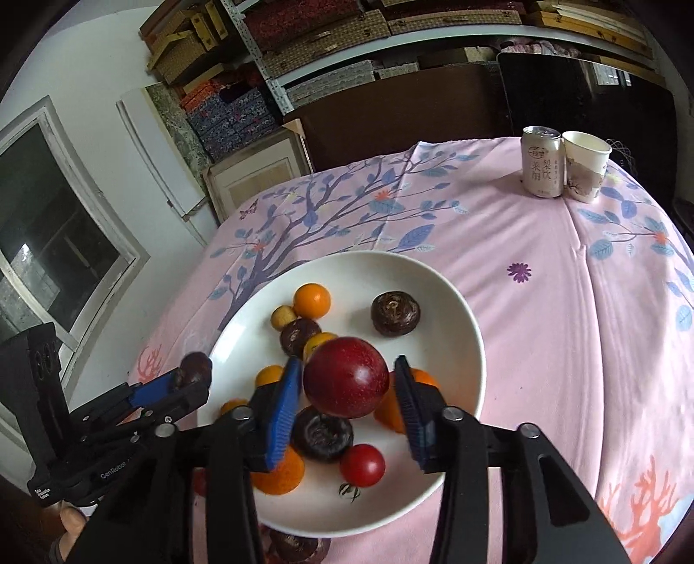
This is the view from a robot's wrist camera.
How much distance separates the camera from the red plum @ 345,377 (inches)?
4.1 in.
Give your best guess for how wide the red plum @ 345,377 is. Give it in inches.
1.5 in.
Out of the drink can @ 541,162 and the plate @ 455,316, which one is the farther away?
The drink can.
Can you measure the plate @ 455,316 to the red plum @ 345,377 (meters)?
0.117 m.
